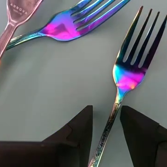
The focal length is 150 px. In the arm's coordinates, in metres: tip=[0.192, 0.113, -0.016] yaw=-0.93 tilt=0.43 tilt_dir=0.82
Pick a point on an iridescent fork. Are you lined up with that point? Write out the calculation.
Iridescent fork: at (132, 65)
Spot straight below the gripper: (107, 110)
Gap right in the image ≈ 0.019 m
Gap up in the image ≈ 0.033 m
Image right, in the arm's axes = (cos(yaw), sin(yaw)) = (cos(-0.93), sin(-0.93)) = (0.598, -0.802)
Image up, in the arm's axes = (-sin(yaw), cos(yaw)) = (0.802, 0.598)
Move = gap right × image right + gap up × image up = 0.019 × (0.598, -0.802) + 0.033 × (0.802, 0.598) = (0.038, 0.004) m
Goal = tip + move = (0.192, 0.113) + (0.038, 0.004) = (0.230, 0.117) m
Length of the move = √(0.038² + 0.004²) = 0.038 m
Lined up (within 0.02 m)? 0.038 ≥ 0.02, so no
